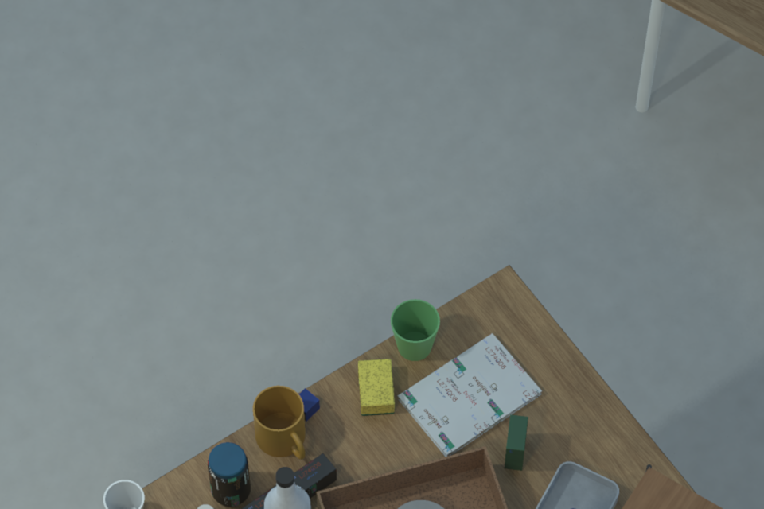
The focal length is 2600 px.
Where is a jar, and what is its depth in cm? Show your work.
Pixel: (228, 474)
Edge pixels: (209, 476), (248, 472)
Span in pixels = √((248 − 209)² + (476 − 472)²) = 39 px
Physical span ≈ 6.5 cm
Depth = focal length × physical span / span in pixels = 2600 × 6.5 / 39 = 433.3 cm
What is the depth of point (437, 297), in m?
5.483
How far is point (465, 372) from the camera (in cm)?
458.1
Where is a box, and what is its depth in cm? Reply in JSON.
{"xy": [516, 442], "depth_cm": 443.7}
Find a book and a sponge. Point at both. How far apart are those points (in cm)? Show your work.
Book: pixel (469, 395), depth ≈ 455.8 cm
Sponge: pixel (376, 387), depth ≈ 453.6 cm
Gap across the image ≈ 16.5 cm
Depth gap = 455.8 − 453.6 = 2.2 cm
Total distance = √(gap across the image² + depth gap²) = √(16.5² + 2.2²) = 16.6 cm
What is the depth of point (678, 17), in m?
5.837
